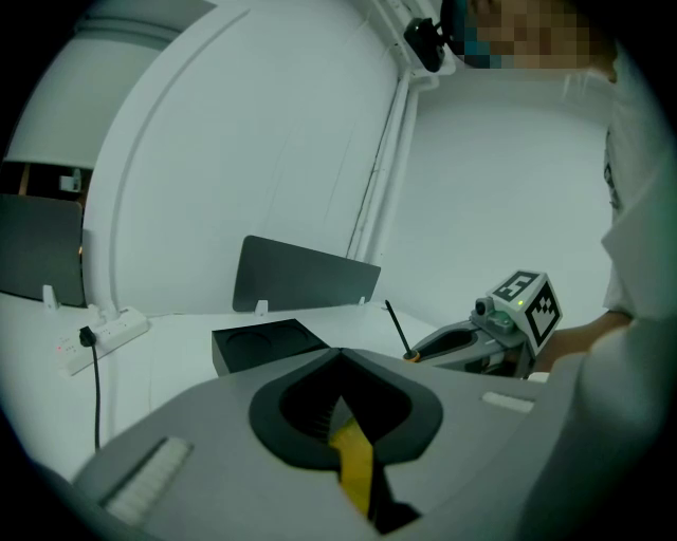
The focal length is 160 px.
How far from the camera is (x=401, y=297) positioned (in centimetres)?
103.8

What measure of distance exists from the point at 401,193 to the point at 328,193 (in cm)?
65.7

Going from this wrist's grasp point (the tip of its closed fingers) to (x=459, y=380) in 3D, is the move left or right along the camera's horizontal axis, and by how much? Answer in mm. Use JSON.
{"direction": "right", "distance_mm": 40}

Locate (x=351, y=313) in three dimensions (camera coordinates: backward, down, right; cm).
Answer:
(-76.4, 21.2, 6.4)

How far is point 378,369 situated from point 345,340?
47.2 cm

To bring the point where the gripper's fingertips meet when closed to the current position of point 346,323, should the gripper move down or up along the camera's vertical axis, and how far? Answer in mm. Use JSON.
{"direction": "down", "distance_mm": 167}

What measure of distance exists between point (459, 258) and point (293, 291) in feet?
3.134

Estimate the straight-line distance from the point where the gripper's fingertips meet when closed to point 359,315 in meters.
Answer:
0.685

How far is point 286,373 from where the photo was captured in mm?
65

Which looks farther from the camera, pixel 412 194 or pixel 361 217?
pixel 412 194

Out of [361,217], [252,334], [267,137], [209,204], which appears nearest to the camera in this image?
[252,334]

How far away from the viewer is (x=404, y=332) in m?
0.697

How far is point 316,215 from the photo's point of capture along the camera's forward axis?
0.682m

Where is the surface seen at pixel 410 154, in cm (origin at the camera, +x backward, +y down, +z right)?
(-102.4, -90.2, 56.3)

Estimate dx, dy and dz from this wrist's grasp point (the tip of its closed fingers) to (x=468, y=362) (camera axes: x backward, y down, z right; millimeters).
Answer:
(-15, 43, 126)

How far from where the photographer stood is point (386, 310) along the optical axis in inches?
38.64

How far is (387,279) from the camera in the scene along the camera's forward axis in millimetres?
1100

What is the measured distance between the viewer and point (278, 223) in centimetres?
56.6

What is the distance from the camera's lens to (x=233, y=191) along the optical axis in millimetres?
416

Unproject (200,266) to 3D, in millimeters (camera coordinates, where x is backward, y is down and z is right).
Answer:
(-401, -10, -424)

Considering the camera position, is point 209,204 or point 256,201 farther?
point 256,201

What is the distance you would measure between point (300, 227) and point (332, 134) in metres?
0.468

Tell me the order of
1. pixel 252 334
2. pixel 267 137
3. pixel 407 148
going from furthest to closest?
pixel 407 148
pixel 267 137
pixel 252 334

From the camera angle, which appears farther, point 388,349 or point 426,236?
point 426,236

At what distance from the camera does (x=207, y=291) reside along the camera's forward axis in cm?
43.1

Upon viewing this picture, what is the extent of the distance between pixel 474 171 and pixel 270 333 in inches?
55.03

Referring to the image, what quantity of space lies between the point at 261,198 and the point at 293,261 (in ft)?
0.813
